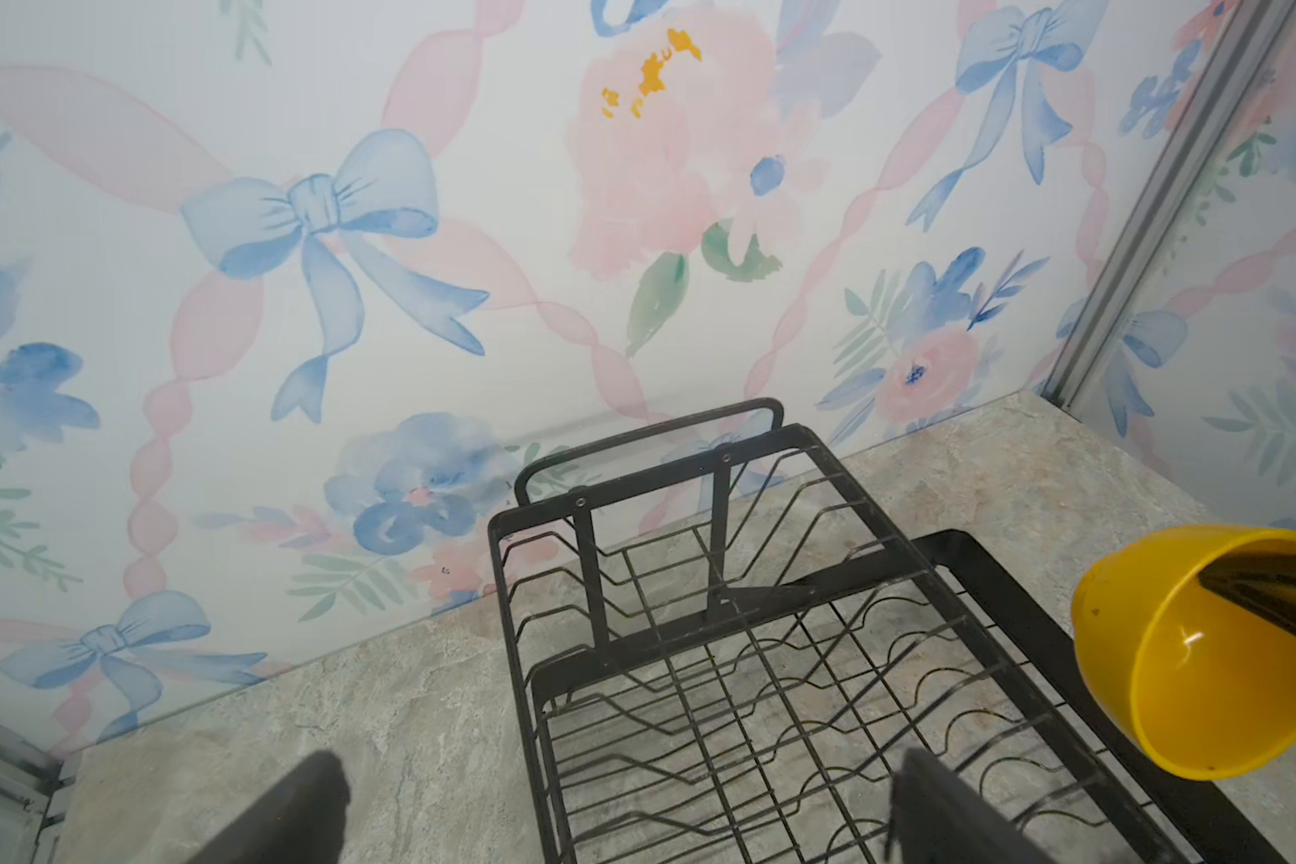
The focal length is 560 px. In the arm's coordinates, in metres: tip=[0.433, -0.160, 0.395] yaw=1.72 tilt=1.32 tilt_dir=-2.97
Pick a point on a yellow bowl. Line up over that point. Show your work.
Yellow bowl: pixel (1205, 682)
Where the gripper would land: below the picture
Gap right in the picture ≈ 0.279 m
Gap up in the picture ≈ 0.101 m
Picture right, in the arm's axes = (cos(yaw), sin(yaw)) = (cos(1.72), sin(1.72)) = (-0.149, 0.989)
Picture up, in the arm's axes = (-sin(yaw), cos(yaw)) = (-0.989, -0.149)
Move = gap right × picture right + gap up × picture up = 0.279 × (-0.149, 0.989) + 0.101 × (-0.989, -0.149) = (-0.141, 0.261) m
Target = tip + move = (0.433, -0.160) + (-0.141, 0.261) = (0.292, 0.101) m
Length of the move = √((-0.141)² + 0.261²) = 0.297 m
Already lined up (within 0.02 m)? 0.297 ≥ 0.02, so no
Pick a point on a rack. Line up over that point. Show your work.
Rack: pixel (742, 654)
Where the gripper would land: below the picture
Gap right in the picture ≈ 0.083 m
Gap up in the picture ≈ 0.221 m
Picture right, in the arm's axes = (cos(yaw), sin(yaw)) = (cos(1.72), sin(1.72)) = (-0.149, 0.989)
Picture up, in the arm's axes = (-sin(yaw), cos(yaw)) = (-0.989, -0.149)
Move = gap right × picture right + gap up × picture up = 0.083 × (-0.149, 0.989) + 0.221 × (-0.989, -0.149) = (-0.231, 0.049) m
Target = tip + move = (0.433, -0.160) + (-0.231, 0.049) = (0.202, -0.111) m
Length of the move = √((-0.231)² + 0.049²) = 0.236 m
Already lined up (within 0.02 m)? 0.236 ≥ 0.02, so no
